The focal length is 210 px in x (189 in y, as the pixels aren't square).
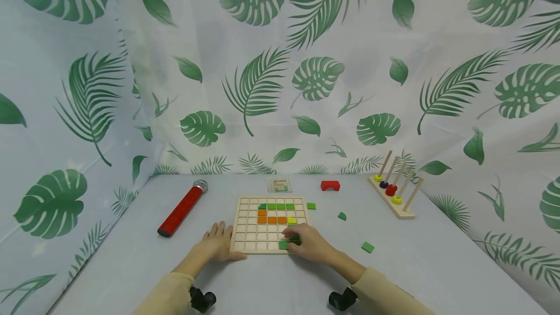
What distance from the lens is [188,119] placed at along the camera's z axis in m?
0.68

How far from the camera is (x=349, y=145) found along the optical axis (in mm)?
762

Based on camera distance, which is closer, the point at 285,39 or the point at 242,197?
the point at 285,39

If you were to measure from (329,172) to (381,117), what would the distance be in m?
0.30

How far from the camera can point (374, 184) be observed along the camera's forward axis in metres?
0.78

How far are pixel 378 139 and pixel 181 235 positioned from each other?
707 mm

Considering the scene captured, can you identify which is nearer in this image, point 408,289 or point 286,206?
point 408,289

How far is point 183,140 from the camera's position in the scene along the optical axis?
0.73 metres

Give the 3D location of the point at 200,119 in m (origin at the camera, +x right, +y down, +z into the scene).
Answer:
(-0.233, -0.139, 0.689)

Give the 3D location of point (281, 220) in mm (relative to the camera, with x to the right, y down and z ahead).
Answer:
(30, 206, 630)

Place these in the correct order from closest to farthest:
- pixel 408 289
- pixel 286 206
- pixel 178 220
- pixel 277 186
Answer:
pixel 408 289
pixel 178 220
pixel 286 206
pixel 277 186

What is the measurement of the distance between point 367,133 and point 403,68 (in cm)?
23.4

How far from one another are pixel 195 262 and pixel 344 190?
0.55 meters

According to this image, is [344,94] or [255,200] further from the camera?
[255,200]

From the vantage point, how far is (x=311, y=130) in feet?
2.32

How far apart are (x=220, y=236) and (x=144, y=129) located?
40.5 cm

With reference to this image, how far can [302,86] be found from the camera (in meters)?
0.61

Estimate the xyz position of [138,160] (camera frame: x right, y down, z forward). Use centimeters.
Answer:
(-43.5, 0.9, 68.9)

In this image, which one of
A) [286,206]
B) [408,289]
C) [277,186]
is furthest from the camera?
[277,186]

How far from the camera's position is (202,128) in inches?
28.00

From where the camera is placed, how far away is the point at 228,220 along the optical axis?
62.5 cm

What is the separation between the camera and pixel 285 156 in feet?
2.58

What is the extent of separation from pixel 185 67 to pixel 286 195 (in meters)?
0.53
